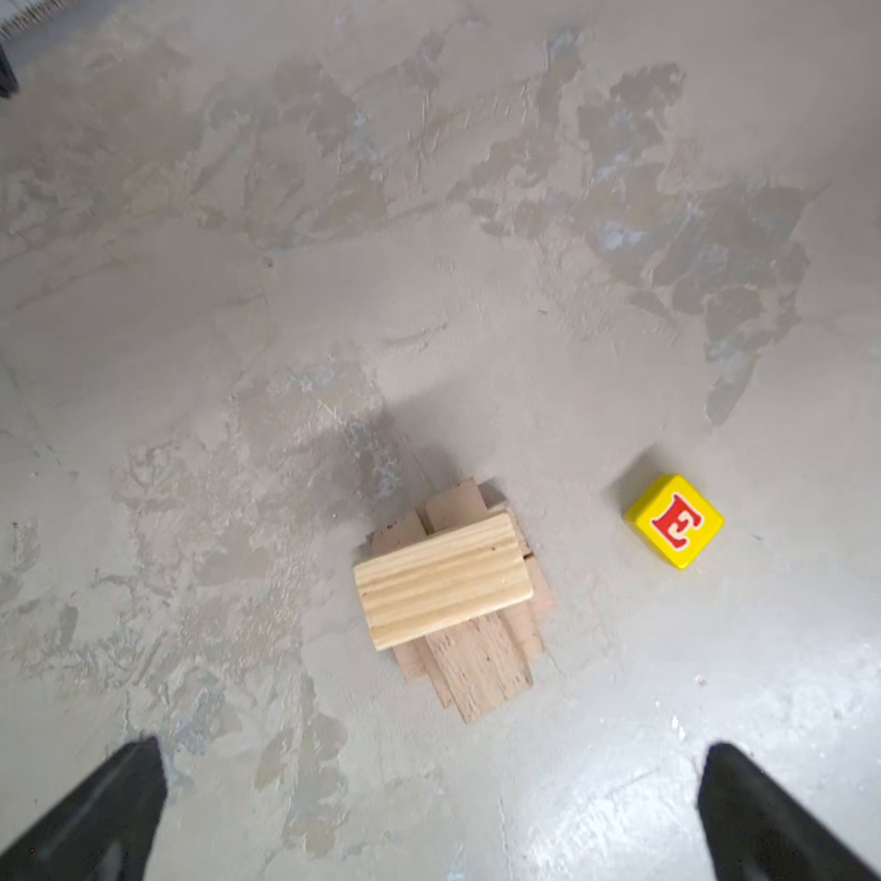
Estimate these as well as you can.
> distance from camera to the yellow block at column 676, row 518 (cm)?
25.0
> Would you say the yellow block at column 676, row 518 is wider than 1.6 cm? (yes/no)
Yes
